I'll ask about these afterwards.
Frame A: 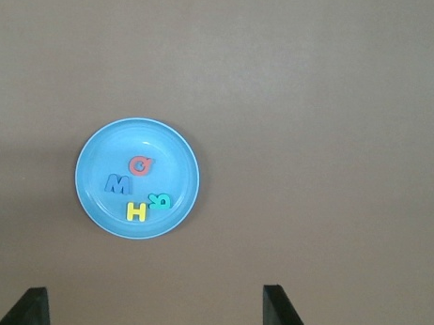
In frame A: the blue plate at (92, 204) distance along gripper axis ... 42 cm
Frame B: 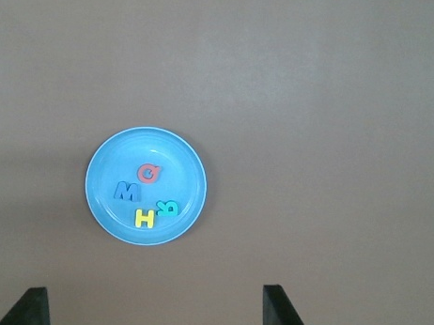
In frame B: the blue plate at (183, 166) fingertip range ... 44 cm
